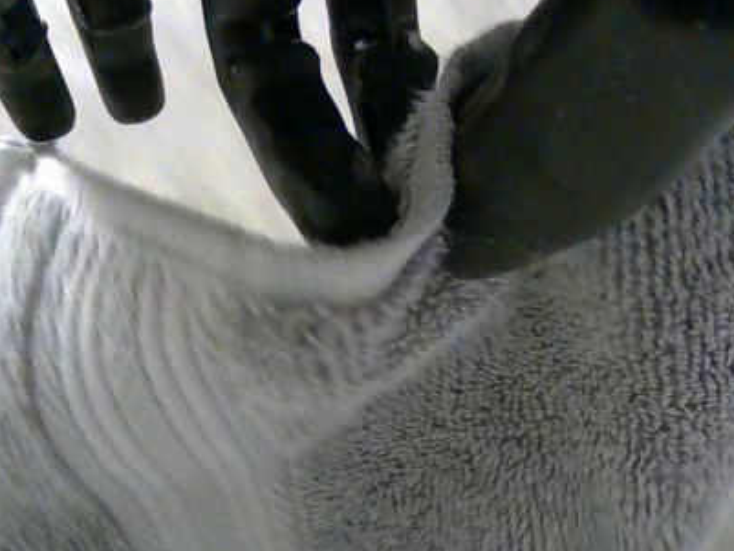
Q1. Please tell me the depth of the spot at pixel column 189, row 129 as seen from the camera.
A1. approximately 29.9 inches

Q2. Please tell me the depth of the spot at pixel column 251, row 215 as seen from the camera.
A2. approximately 28.3 inches

Q3. From the spot at pixel column 251, row 215, how far is the spot at pixel column 226, row 163?
A3. approximately 2.6 inches

Q4. Determine the distance from the spot at pixel column 165, row 28 to the spot at pixel column 189, row 129.
A4. approximately 5.6 inches

Q5. the depth at the spot at pixel column 227, row 189?
A5. approximately 28.7 inches

